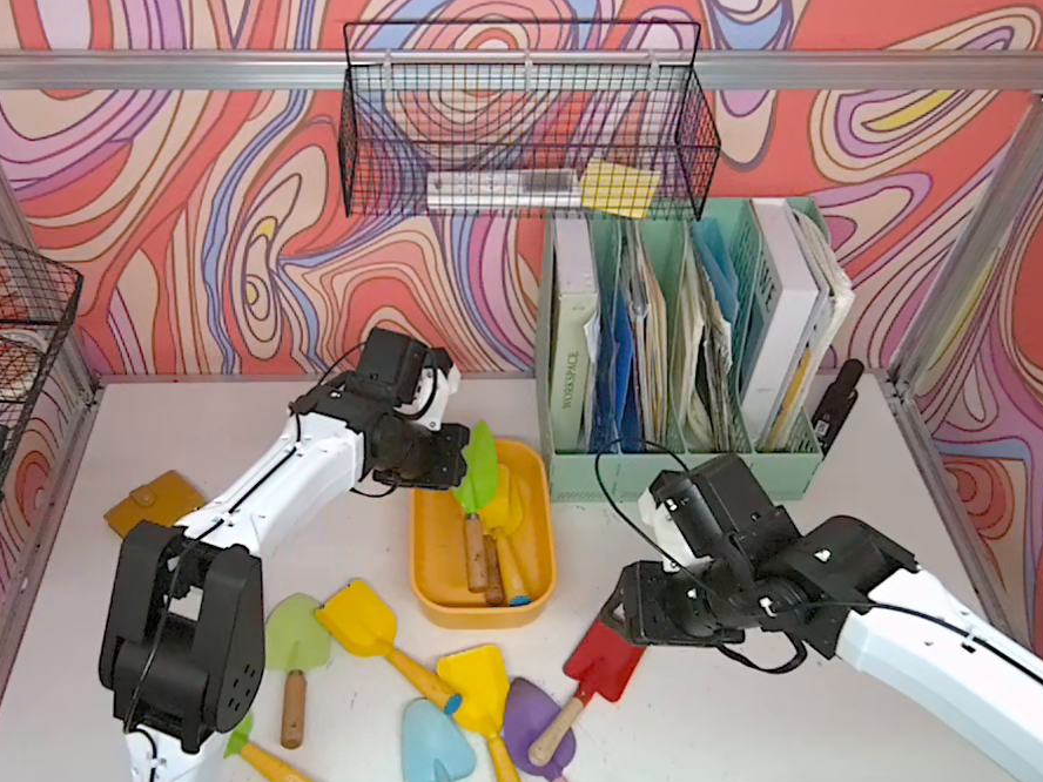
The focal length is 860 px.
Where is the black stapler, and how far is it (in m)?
(840, 397), 1.171 m
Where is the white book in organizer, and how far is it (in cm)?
(802, 331), 98.6 cm
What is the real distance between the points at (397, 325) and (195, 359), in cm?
30.2
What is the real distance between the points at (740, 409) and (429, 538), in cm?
42.2
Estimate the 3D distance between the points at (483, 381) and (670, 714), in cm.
54.6
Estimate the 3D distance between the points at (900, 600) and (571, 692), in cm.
46.1
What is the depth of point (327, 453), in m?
0.668
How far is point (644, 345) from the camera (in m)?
0.983
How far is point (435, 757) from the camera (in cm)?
88.3
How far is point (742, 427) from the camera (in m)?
1.064
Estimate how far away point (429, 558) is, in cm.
103.1
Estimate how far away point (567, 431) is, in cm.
109.2
